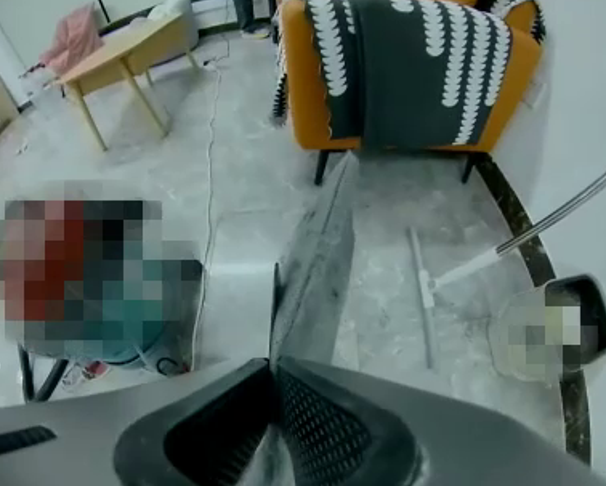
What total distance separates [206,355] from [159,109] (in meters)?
1.444

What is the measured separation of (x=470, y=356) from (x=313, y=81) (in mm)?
789

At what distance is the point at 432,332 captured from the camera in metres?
0.576

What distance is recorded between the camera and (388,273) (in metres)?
0.668

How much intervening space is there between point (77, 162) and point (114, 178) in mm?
485

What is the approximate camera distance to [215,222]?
767mm

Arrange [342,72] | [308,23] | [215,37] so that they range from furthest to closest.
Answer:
[215,37] > [342,72] > [308,23]

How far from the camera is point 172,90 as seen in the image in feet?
4.447

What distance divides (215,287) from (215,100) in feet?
3.705

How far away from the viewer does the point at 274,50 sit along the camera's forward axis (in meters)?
1.608

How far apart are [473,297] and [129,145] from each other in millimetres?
1628

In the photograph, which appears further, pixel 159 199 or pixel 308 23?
pixel 159 199

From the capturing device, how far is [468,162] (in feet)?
2.595

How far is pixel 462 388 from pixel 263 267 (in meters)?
0.618

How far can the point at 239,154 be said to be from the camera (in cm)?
93.8

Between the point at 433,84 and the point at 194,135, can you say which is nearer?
the point at 433,84

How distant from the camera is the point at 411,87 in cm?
48.5

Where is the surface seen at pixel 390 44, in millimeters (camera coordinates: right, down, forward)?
(192, -407, 411)

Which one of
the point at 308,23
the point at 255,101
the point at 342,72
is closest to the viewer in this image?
the point at 308,23

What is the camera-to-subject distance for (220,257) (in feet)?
2.294

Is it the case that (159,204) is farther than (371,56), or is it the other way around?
(159,204)

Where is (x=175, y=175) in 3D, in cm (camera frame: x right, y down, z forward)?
(-52.0, -28.1, 89.3)

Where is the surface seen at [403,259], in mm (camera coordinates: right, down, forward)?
(292, 46, 690)
